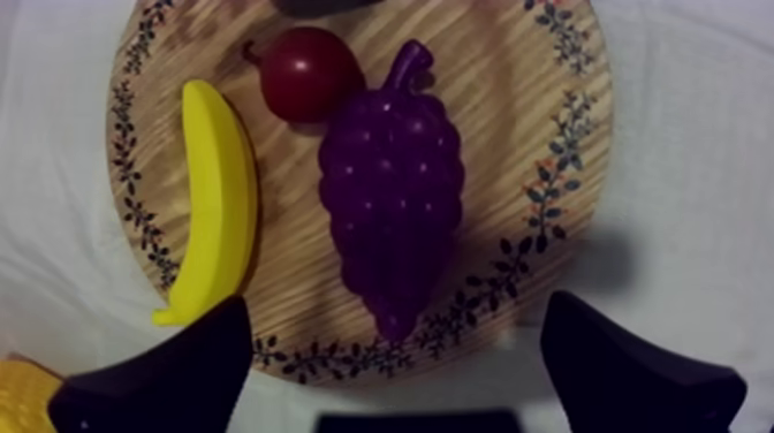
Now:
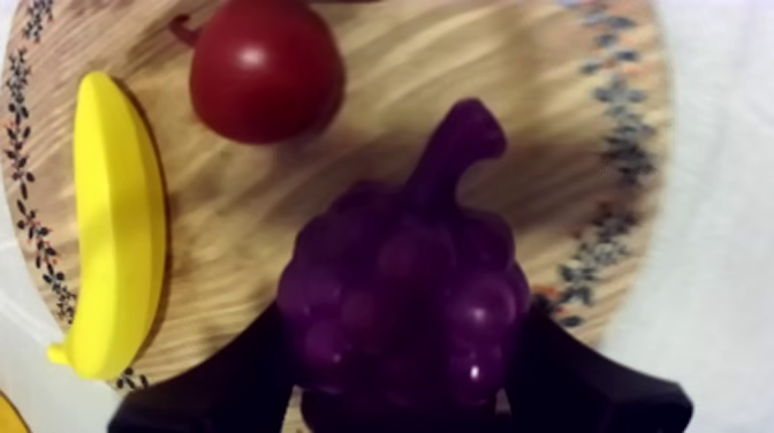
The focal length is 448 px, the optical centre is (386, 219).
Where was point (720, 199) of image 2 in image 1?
[664, 77]
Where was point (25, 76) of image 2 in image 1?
[129, 100]
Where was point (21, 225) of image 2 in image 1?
[128, 217]
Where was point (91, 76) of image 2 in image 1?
[191, 83]
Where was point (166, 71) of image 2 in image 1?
[247, 74]
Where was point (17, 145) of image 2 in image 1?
[124, 153]
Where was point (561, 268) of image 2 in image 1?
[549, 144]
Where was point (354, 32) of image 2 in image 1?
[373, 22]
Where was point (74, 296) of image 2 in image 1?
[177, 265]
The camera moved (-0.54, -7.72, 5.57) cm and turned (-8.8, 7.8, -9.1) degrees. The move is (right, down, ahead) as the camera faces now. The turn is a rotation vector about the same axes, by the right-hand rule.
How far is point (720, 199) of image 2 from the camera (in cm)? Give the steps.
In image 1: (664, 77)
Lens distortion: too large to triangulate
Depth ≈ 15.0 cm
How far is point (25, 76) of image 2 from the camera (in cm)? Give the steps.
In image 1: (129, 100)
Lens distortion: too large to triangulate
Depth ≈ 17.0 cm
